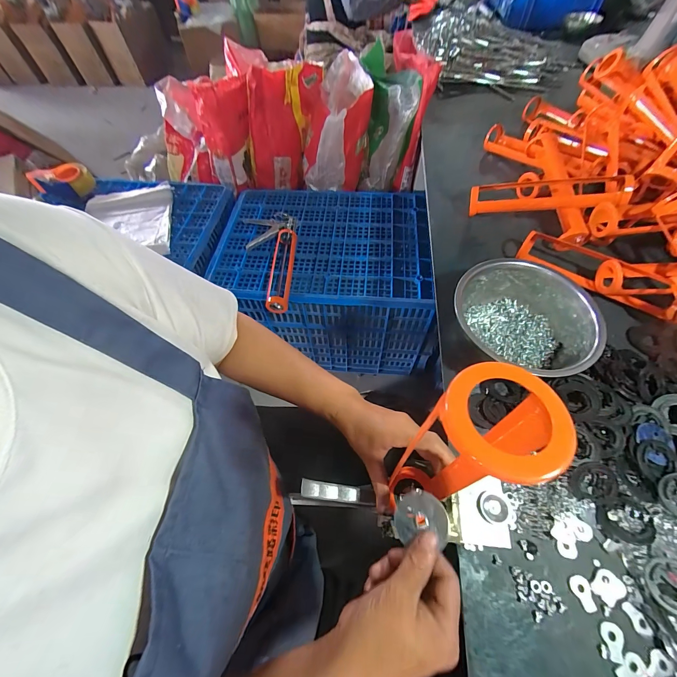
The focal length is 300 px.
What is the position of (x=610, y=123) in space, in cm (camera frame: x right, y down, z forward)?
(54.6, -43.2, 60.7)

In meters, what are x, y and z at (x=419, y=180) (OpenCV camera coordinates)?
(0.249, -0.488, 0.934)

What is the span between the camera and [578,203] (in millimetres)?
518

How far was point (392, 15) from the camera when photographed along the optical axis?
1.473 meters

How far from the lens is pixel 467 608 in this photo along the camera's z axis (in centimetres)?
30.6

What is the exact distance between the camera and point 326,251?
0.865 meters

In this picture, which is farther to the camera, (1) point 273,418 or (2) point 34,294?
(1) point 273,418

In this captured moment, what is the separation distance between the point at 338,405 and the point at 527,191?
1.905ft

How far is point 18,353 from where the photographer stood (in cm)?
15.7

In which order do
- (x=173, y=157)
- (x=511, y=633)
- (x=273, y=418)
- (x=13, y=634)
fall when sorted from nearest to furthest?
(x=13, y=634) → (x=511, y=633) → (x=273, y=418) → (x=173, y=157)

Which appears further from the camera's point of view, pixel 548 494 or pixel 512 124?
pixel 512 124

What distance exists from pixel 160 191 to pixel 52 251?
3.460ft

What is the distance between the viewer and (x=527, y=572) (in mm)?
318

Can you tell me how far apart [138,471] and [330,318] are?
658mm

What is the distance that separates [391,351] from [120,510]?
0.819 m

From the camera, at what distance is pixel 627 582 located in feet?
1.021

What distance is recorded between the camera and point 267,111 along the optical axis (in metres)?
0.923

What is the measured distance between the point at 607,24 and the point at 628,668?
175.3 centimetres

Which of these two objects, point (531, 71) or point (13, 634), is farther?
point (531, 71)

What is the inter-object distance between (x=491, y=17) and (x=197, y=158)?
1123 mm

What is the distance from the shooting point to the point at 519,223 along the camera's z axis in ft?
1.977

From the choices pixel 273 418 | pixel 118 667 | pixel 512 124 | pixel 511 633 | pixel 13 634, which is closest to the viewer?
pixel 13 634

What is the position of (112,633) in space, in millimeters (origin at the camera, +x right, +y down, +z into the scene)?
(-123, 160, 164)
